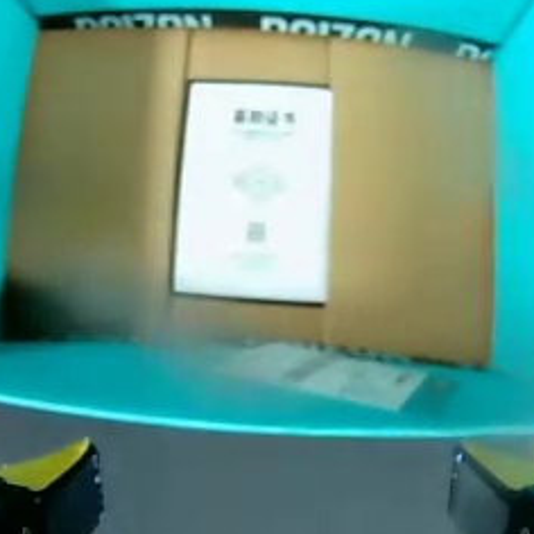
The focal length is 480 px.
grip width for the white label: 4.4 inches
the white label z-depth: 13.6 inches
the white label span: 6.5 inches
